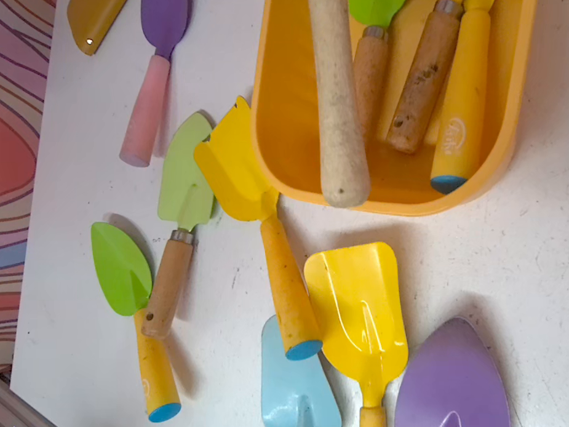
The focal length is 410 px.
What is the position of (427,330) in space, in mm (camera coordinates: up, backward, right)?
(-73, -259, 95)

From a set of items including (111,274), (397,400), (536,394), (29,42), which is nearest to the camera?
(536,394)

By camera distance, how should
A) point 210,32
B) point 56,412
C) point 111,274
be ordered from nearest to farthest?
point 210,32 < point 111,274 < point 56,412

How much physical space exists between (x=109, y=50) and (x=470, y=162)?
0.455 meters

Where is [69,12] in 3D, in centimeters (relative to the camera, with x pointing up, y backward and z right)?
(21.8, -56.6, -24.1)

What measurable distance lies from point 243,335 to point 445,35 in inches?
10.46

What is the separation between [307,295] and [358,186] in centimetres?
13.6

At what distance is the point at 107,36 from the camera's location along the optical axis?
0.538 m

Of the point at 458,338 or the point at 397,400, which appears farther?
the point at 397,400

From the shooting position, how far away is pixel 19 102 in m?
0.664

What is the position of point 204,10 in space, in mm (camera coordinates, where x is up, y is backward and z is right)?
(179, -431, -69)

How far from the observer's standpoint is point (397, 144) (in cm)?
26.7

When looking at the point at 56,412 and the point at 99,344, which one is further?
the point at 56,412

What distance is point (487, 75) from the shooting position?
0.228 m

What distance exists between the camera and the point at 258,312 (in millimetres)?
353

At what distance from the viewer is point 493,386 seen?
21.3cm

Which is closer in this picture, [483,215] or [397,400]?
[483,215]

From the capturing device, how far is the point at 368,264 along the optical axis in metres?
0.271

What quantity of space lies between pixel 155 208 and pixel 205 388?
0.566 ft

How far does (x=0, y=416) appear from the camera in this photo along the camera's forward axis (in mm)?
624

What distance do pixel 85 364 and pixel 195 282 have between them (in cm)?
19.6

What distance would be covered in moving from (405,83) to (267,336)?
7.78 inches

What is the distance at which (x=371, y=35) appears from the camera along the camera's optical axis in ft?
0.940
